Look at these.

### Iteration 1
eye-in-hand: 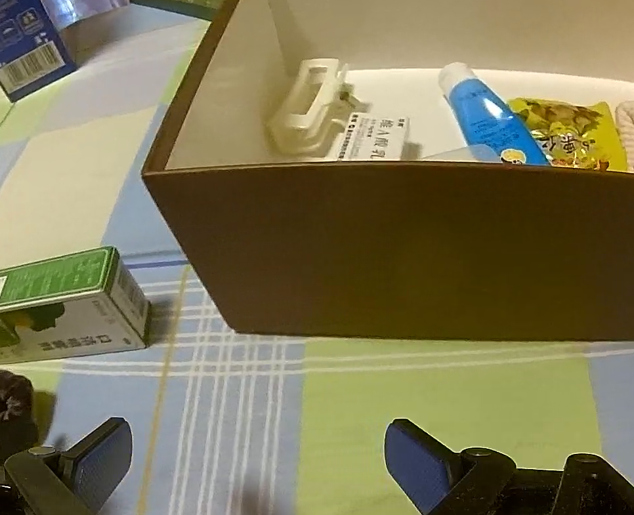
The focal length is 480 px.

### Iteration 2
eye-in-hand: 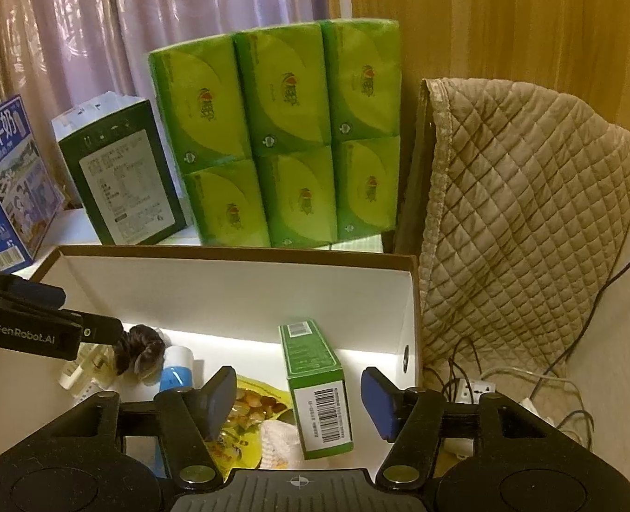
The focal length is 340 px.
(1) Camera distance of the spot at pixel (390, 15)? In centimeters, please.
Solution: 36.3 cm
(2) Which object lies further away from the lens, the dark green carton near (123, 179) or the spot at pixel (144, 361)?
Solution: The dark green carton near (123, 179)
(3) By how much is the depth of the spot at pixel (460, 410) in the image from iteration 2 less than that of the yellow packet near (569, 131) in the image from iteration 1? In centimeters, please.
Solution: 21.6 cm
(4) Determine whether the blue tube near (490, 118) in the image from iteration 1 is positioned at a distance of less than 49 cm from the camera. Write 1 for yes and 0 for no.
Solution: 1
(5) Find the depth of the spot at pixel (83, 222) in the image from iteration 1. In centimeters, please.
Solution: 33.8 cm
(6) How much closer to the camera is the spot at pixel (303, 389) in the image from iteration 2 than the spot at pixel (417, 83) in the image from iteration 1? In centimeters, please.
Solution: 19.7 cm
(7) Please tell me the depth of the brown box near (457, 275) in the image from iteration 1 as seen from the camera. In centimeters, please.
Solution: 19.6 cm
